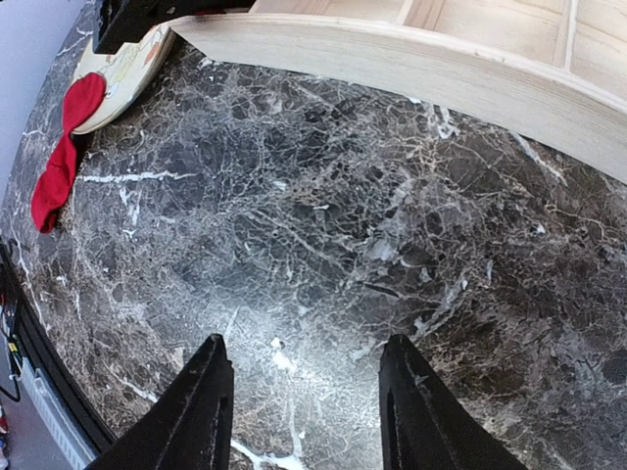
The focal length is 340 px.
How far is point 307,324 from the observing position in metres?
0.171

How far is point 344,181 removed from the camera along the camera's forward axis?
173 mm

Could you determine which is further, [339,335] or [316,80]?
[316,80]

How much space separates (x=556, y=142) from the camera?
12.0 centimetres

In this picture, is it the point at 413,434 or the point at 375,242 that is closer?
the point at 413,434

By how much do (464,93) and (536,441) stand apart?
16.7cm

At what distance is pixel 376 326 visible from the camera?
0.156 metres

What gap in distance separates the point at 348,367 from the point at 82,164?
33.3cm

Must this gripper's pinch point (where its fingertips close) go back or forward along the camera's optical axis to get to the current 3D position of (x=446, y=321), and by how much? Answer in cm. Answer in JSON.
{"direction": "forward", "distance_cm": 6.1}

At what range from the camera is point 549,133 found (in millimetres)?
118

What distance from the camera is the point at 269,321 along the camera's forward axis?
18.1cm

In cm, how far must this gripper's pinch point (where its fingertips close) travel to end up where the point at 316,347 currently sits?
9.1

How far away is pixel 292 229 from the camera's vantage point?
183 millimetres

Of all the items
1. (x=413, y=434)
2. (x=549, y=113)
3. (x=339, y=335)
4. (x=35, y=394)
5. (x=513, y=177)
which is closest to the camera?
(x=413, y=434)

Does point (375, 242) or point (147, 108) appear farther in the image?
point (147, 108)

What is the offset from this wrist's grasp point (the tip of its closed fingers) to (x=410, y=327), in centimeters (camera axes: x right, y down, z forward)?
(4.9, 1.3, 6.8)

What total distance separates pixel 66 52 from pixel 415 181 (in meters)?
0.619

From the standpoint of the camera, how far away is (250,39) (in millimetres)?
171

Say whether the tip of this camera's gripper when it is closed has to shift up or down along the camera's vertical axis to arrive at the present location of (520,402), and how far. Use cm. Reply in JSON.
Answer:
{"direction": "down", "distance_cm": 4.7}

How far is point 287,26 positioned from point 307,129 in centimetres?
6.2

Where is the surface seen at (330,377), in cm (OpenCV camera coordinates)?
(1.4, 7.3, 16.2)

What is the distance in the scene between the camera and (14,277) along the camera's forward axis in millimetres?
378

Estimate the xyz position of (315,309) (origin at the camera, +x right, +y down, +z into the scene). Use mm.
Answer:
(6, 38, 170)

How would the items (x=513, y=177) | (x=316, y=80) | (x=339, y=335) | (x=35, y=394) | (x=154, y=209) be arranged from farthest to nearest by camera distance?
(x=35, y=394), (x=154, y=209), (x=316, y=80), (x=339, y=335), (x=513, y=177)

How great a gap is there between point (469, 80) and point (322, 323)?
0.439ft

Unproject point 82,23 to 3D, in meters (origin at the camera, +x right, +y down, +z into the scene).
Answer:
(-0.388, -0.372, 0.419)

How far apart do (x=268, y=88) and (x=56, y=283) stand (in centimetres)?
31.1
